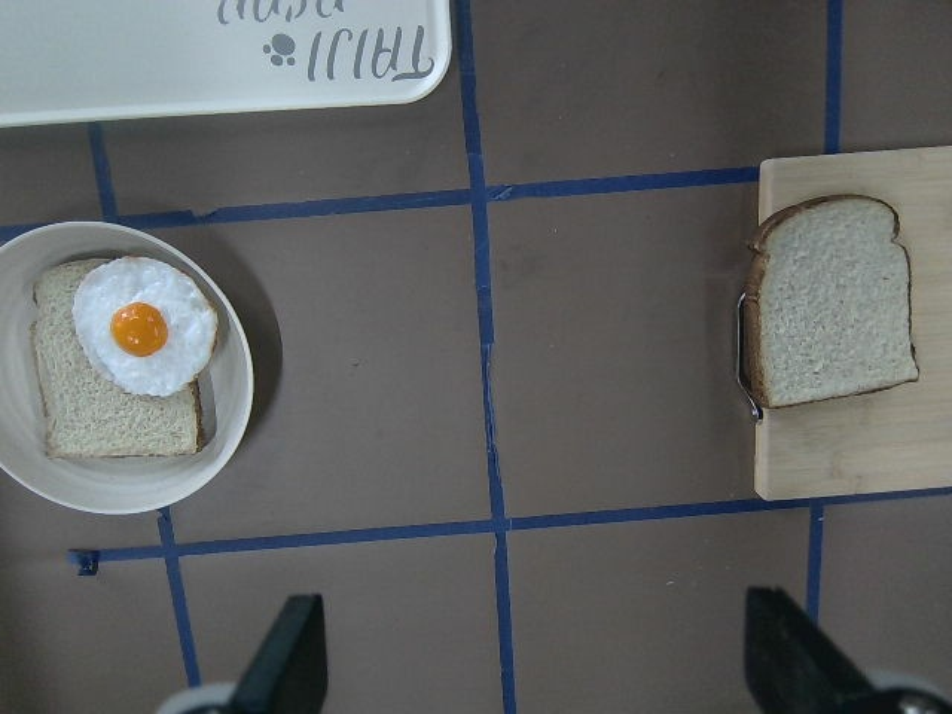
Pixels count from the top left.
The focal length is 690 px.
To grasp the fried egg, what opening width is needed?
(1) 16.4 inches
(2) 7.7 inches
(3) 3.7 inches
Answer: (3) 3.7 inches
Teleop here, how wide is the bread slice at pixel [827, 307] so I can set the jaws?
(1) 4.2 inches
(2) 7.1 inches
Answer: (1) 4.2 inches
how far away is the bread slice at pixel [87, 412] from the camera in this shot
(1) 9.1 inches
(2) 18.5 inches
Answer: (2) 18.5 inches
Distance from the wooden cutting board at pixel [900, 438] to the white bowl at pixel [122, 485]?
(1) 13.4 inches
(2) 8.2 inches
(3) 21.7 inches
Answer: (3) 21.7 inches
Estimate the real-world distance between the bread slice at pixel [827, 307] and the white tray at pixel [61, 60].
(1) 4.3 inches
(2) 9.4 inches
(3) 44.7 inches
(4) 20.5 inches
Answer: (4) 20.5 inches
